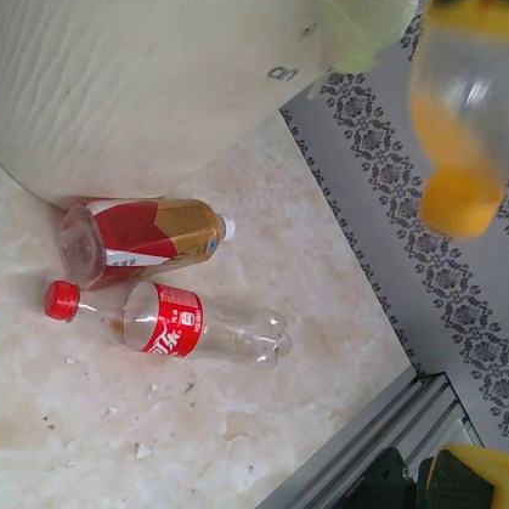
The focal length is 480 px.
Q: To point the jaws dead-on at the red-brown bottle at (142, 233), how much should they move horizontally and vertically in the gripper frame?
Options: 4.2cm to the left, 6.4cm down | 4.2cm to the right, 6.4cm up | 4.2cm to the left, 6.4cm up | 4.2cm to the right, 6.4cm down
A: 4.2cm to the left, 6.4cm down
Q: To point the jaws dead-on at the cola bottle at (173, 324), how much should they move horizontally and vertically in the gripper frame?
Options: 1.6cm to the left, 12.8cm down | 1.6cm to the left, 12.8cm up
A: 1.6cm to the left, 12.8cm down
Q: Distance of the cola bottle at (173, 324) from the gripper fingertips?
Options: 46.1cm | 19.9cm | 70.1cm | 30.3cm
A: 30.3cm
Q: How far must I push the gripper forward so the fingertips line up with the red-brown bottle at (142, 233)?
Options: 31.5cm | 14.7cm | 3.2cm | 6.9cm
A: 31.5cm
